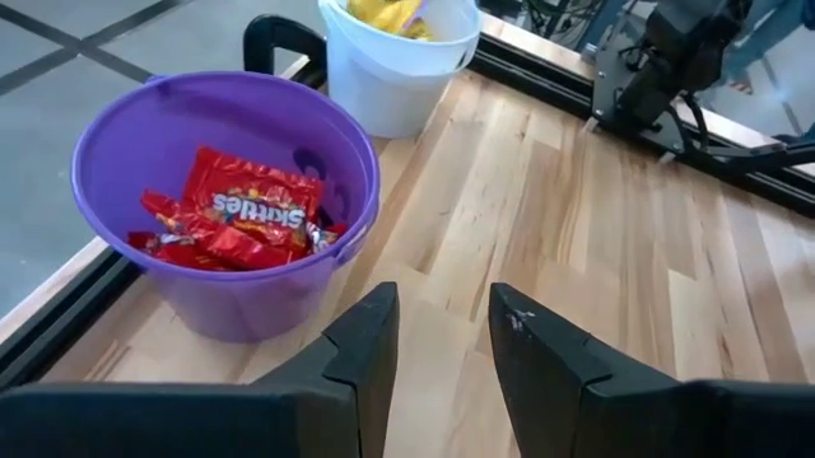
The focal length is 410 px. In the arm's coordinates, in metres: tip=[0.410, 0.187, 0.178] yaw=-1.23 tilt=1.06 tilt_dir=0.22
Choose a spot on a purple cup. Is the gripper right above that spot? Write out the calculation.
Purple cup: pixel (229, 191)
Going straight down, the gripper lands at: (362, 457)
Error right in the image ≈ -0.104 m
Error up in the image ≈ 0.134 m
Image right, in the arm's axes = (cos(yaw), sin(yaw)) = (cos(-1.23), sin(-1.23)) = (0.334, -0.942)
Image up, in the arm's axes = (-sin(yaw), cos(yaw)) = (0.942, 0.334)
Move = error right · image right + error up · image up = -0.104 · (0.334, -0.942) + 0.134 · (0.942, 0.334) = (0.091, 0.143) m
Target = tip + move = (0.410, 0.187) + (0.091, 0.143) = (0.501, 0.330) m
Length of the move = √(0.091² + 0.143²) = 0.169 m
Lined up (within 0.02 m)? 0.169 ≥ 0.02, so no
